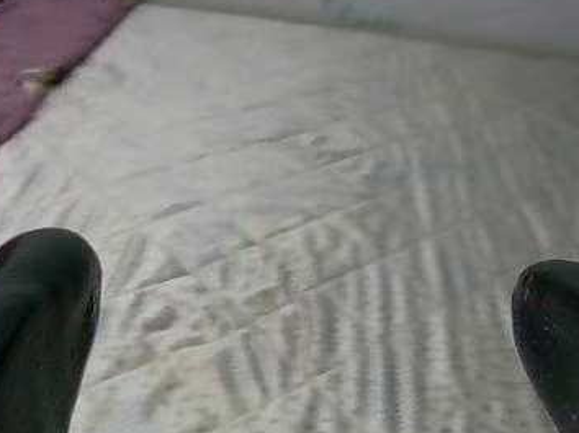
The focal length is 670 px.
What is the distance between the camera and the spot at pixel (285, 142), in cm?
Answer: 93.8 centimetres
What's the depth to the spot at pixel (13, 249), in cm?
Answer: 8.9 centimetres
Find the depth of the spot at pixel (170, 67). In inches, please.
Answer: 43.9 inches
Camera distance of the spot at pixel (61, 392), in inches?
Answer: 3.4 inches
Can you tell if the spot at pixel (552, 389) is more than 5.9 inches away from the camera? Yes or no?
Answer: no
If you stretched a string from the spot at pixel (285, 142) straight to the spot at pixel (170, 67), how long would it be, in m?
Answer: 0.299 metres
